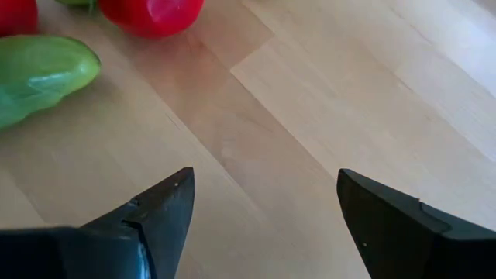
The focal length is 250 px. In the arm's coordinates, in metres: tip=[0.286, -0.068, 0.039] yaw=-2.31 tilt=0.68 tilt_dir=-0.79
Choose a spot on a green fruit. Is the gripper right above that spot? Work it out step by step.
Green fruit: pixel (49, 63)
Spot straight below the gripper: (262, 194)
Error right in the image ≈ -0.115 m
Error up in the image ≈ 0.063 m
Image right, in the arm's axes = (cos(yaw), sin(yaw)) = (cos(-2.31), sin(-2.31)) = (-0.674, -0.739)
Image up, in the arm's axes = (-sin(yaw), cos(yaw)) = (0.739, -0.674)
Move = error right × image right + error up × image up = -0.115 × (-0.674, -0.739) + 0.063 × (0.739, -0.674) = (0.124, 0.043) m
Target = tip + move = (0.286, -0.068) + (0.124, 0.043) = (0.410, -0.025) m
Length of the move = √(0.124² + 0.043²) = 0.131 m
Lined up (within 0.02 m)? 0.131 ≥ 0.02, so no
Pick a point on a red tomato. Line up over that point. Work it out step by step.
Red tomato: pixel (152, 18)
Spot straight below the gripper: (262, 194)
Error right in the image ≈ -0.065 m
Error up in the image ≈ 0.094 m
Image right, in the arm's axes = (cos(yaw), sin(yaw)) = (cos(-2.31), sin(-2.31)) = (-0.674, -0.739)
Image up, in the arm's axes = (-sin(yaw), cos(yaw)) = (0.739, -0.674)
Move = error right × image right + error up × image up = -0.065 × (-0.674, -0.739) + 0.094 × (0.739, -0.674) = (0.113, -0.015) m
Target = tip + move = (0.286, -0.068) + (0.113, -0.015) = (0.399, -0.083) m
Length of the move = √(0.113² + (-0.015)²) = 0.114 m
Already lined up (within 0.02 m)? 0.114 ≥ 0.02, so no
